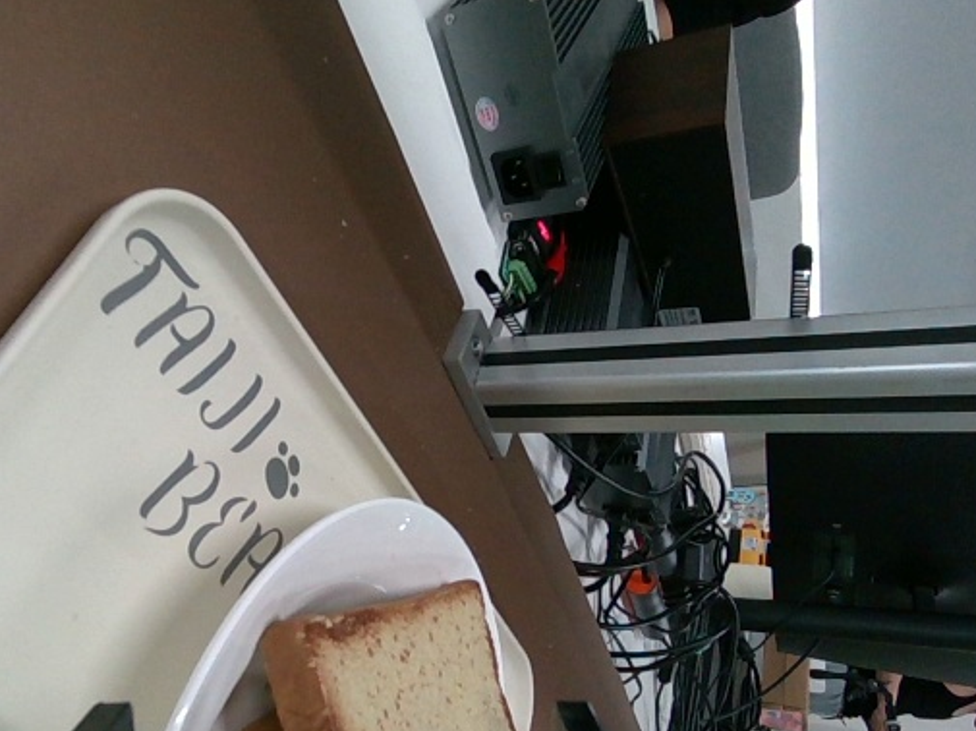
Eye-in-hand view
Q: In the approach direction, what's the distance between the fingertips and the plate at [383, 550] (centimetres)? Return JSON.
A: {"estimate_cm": 10.2}
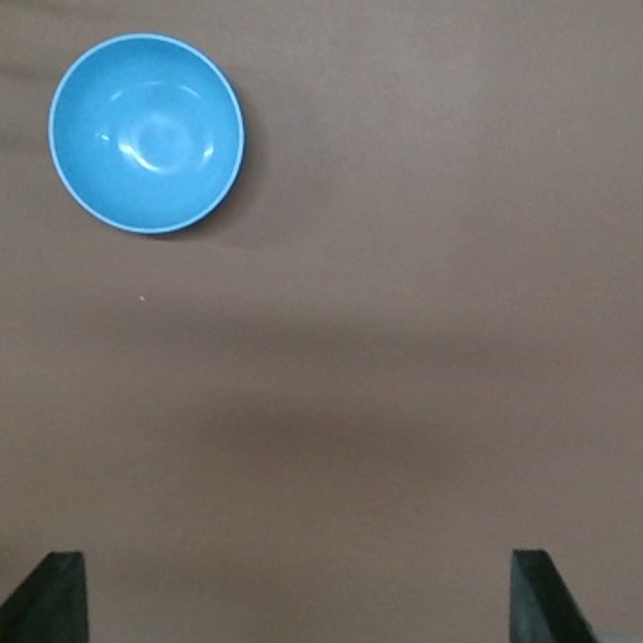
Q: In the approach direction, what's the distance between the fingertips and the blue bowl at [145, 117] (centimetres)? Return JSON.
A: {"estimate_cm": 37.7}
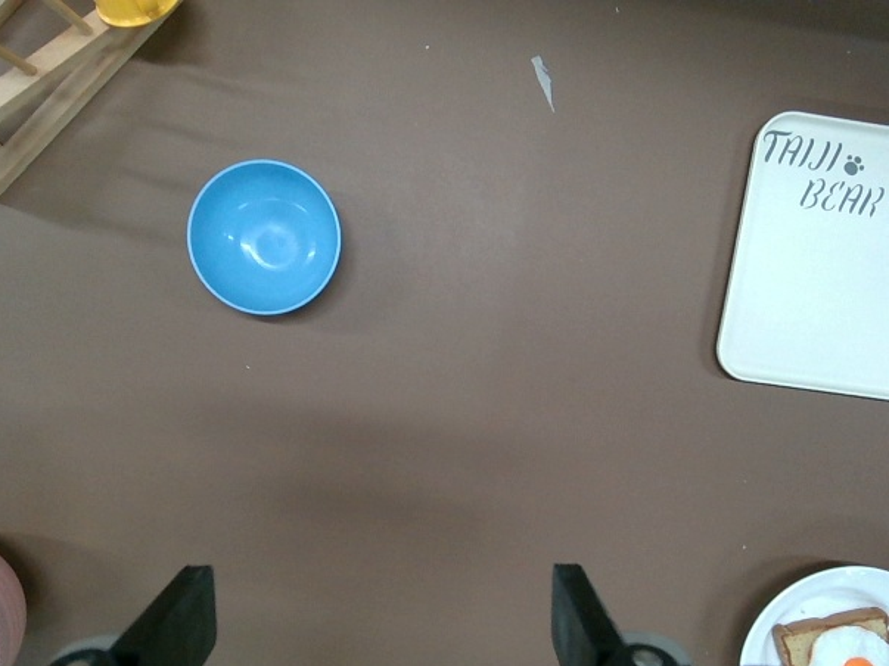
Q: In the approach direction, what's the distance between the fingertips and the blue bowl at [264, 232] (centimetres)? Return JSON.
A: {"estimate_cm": 38.7}
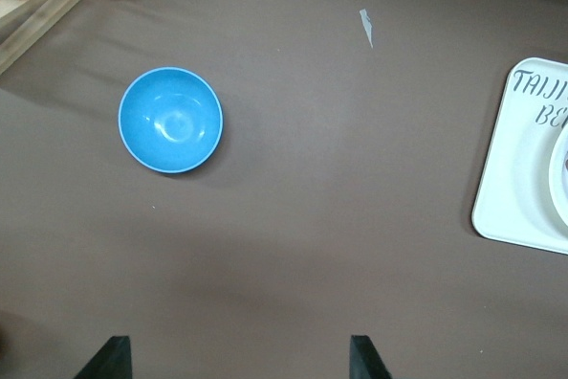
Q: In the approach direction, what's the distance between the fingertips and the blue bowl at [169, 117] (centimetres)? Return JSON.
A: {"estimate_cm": 36.3}
